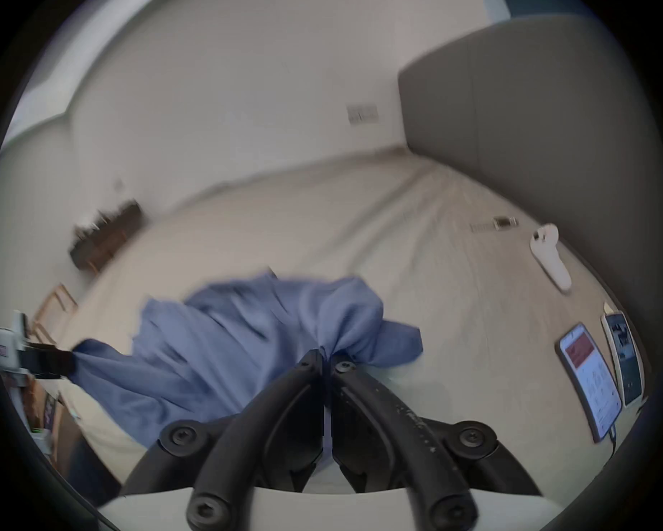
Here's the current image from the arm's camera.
Operator: nearer the camera? the spot at pixel column 383, row 120 or the spot at pixel column 240, row 240
Robot: the spot at pixel column 240, row 240
Operator: Estimate the true distance between the spot at pixel column 260, row 119 and the spot at pixel column 240, row 240.
Robot: 96.5 centimetres
Operator: What's the straight distance from the spot at pixel column 497, row 295 over to the spot at pixel column 229, row 121?
Robot: 154.6 centimetres
Operator: Which is the more distant of the spot at pixel column 497, row 295 and the spot at pixel column 273, row 125?
Robot: the spot at pixel column 273, row 125
